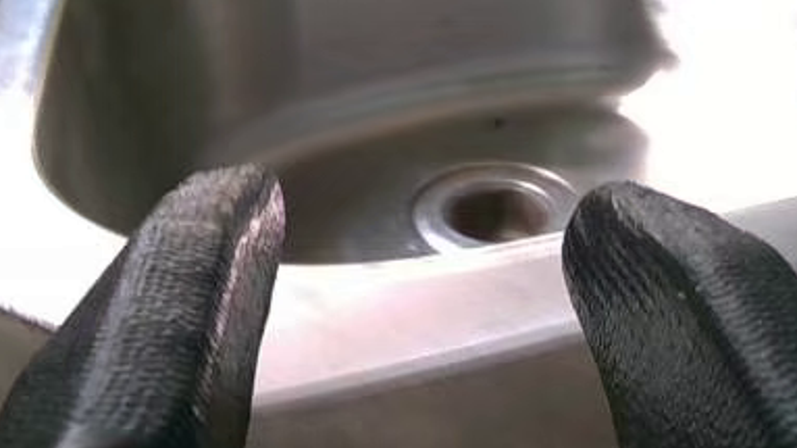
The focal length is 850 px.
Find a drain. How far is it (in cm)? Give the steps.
Position in the image: (479, 203)
Opposite edges: (415, 215), (571, 189)
Size in the image = sqrt((571 - 415)**2 + (215 - 189)**2) = 158 px
Actual size ~ 10.3 cm
Depth = focal length * actual size / size in the image = 850 * 10.3 / 158 = 55.4 cm
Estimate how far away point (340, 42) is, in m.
0.592
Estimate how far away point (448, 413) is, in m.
0.123
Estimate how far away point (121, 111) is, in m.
0.383
